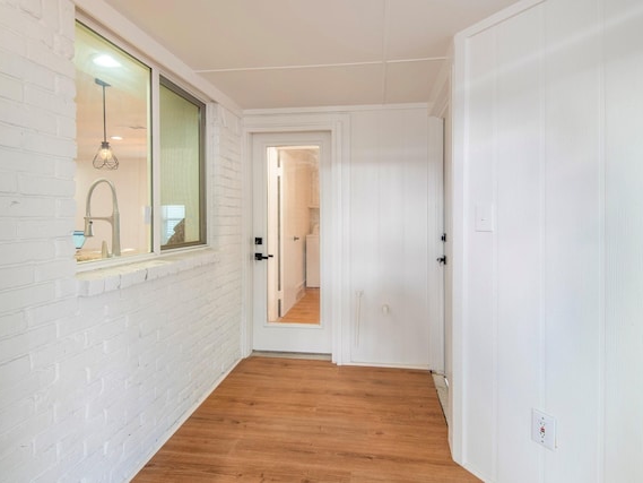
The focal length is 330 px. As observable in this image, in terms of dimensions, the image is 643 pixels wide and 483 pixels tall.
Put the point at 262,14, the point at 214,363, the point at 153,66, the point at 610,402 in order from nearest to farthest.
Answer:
the point at 610,402, the point at 262,14, the point at 153,66, the point at 214,363

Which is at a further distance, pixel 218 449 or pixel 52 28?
pixel 218 449

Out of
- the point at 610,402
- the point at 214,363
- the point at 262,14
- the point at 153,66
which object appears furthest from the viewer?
the point at 214,363

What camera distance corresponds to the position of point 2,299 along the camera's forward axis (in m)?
1.07

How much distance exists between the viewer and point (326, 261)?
2.90 m

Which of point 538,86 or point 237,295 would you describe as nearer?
point 538,86

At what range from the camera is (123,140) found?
1.76m

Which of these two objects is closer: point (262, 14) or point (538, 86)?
point (538, 86)

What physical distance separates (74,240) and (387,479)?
1735mm

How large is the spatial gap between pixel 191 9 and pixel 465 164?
4.87 ft

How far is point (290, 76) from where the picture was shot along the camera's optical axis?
2237 mm

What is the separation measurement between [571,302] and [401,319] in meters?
1.59

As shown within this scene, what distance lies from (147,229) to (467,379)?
75.5 inches

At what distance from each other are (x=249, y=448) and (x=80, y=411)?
857mm

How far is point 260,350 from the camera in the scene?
3.11 metres

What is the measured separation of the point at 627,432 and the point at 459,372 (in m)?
0.67

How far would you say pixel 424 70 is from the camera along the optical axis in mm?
2106

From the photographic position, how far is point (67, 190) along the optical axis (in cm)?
129

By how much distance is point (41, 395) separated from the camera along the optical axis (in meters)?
1.19

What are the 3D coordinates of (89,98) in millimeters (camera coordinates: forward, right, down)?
(1543, -1038, -640)

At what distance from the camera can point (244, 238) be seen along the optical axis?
296 cm

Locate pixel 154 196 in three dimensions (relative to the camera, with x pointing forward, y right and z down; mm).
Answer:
(1969, -964, -261)

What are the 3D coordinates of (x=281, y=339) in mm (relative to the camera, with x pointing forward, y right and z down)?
(3065, -358, 902)
